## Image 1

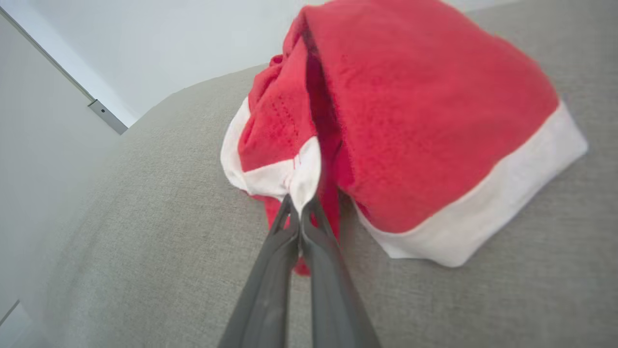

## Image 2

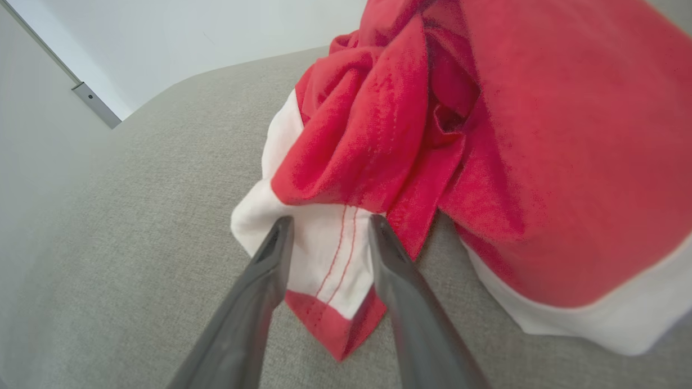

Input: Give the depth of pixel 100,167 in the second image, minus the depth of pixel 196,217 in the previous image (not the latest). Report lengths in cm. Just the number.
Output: 13.2
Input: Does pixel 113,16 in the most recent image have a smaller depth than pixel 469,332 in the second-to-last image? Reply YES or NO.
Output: NO
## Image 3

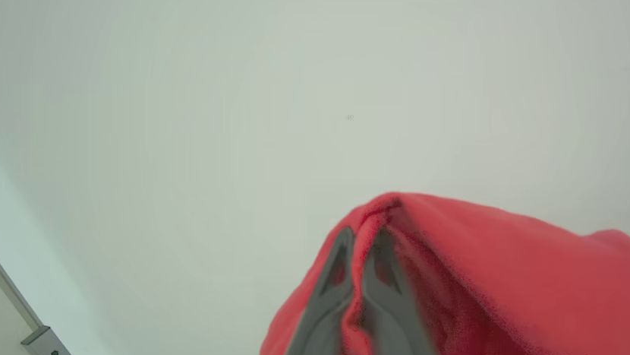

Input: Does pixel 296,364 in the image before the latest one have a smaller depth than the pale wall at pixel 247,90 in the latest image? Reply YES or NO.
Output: YES
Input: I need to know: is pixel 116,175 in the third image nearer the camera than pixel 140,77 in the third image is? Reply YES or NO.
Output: NO
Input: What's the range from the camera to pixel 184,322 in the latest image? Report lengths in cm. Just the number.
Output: 63.1
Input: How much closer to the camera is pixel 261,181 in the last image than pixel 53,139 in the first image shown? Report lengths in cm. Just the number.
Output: 33.7
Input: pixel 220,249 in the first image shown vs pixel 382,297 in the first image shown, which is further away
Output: pixel 220,249 in the first image shown
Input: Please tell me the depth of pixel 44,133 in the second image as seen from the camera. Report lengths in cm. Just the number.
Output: 78.8
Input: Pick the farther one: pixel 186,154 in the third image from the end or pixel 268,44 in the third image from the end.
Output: pixel 268,44 in the third image from the end
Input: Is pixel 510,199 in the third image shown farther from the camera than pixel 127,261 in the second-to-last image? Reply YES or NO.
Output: YES
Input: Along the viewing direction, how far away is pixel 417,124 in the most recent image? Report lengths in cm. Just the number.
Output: 38.0
